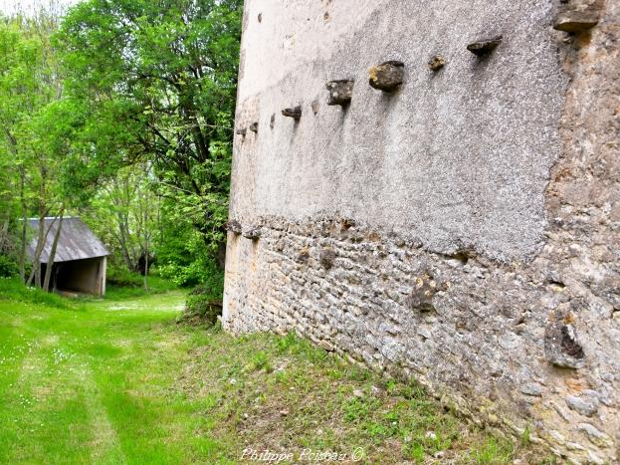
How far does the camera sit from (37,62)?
19.1 meters

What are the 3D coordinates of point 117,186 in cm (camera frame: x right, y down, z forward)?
(-860, -205, 2417)

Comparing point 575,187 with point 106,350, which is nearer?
point 575,187

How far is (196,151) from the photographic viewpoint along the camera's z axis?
14859 mm

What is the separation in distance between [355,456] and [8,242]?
20407 millimetres

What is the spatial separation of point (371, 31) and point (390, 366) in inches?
128

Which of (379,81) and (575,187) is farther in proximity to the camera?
(379,81)

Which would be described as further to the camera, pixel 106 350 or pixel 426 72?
pixel 106 350

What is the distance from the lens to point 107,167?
1338 centimetres

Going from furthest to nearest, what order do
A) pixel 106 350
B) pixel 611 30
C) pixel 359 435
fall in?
pixel 106 350, pixel 359 435, pixel 611 30

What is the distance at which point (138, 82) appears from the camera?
45.0 ft

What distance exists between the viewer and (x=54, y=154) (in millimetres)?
14690

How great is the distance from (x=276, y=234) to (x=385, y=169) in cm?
326

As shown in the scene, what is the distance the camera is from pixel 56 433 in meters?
5.41

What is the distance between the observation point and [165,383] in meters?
7.24

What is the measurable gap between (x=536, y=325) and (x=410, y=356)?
1469 mm

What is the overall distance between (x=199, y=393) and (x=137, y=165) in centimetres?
1145

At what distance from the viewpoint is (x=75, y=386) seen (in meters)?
7.36

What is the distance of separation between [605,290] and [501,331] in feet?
2.72

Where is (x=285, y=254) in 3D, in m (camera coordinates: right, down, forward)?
(-0.35, 0.31, 7.57)

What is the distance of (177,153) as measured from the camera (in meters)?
14.3

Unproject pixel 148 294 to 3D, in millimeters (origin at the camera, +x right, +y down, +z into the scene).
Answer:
(-8470, 3242, 28386)

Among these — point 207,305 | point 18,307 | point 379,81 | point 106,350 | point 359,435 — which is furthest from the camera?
point 18,307
